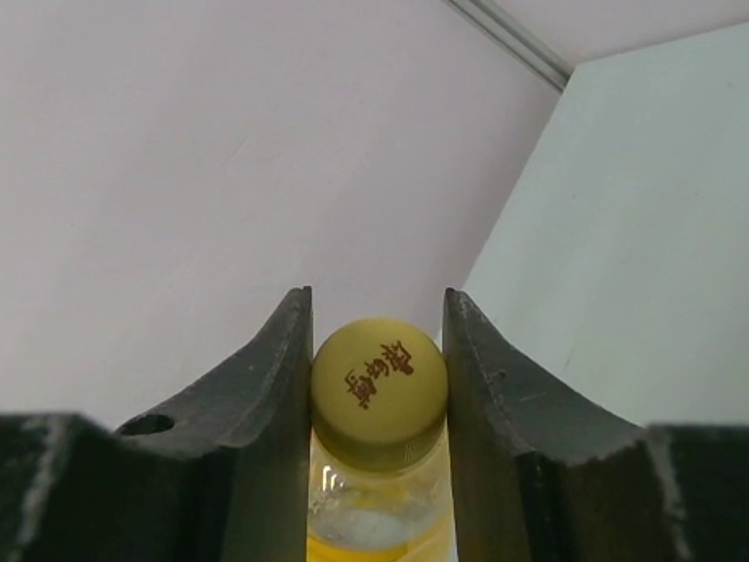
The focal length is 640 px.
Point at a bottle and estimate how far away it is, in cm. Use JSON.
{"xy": [379, 521], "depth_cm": 15.8}
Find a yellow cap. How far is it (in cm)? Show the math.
Location: (379, 371)
Edge pixels: (378, 317), (378, 471)
Apparent span = 471 − 317 = 154 px
True span ≈ 3.1 cm
Distance = focal length × true span ÷ apparent span = 640 × 3.1 ÷ 154 = 12.9 cm
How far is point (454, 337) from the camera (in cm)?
11.6
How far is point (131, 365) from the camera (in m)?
0.746
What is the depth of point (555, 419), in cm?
7.7
